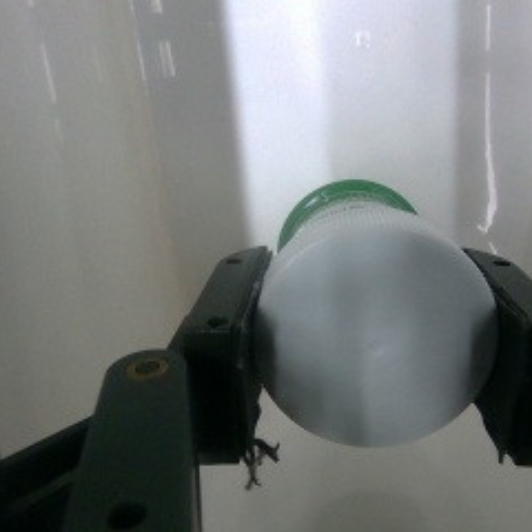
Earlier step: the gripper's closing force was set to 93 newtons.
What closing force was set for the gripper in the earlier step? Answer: The closing force was set to 93 newtons.
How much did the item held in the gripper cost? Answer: Can't tell from the photo.
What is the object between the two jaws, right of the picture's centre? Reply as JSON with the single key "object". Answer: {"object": "container with a round white lid"}
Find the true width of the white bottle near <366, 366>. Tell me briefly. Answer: Something like 4.2 cm.
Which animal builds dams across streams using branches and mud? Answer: The beaver builds dams across streams.
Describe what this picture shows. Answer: A black two-fingered gripper holds a container with a round white lid and a green part behind it, over a pale, shiny surface.
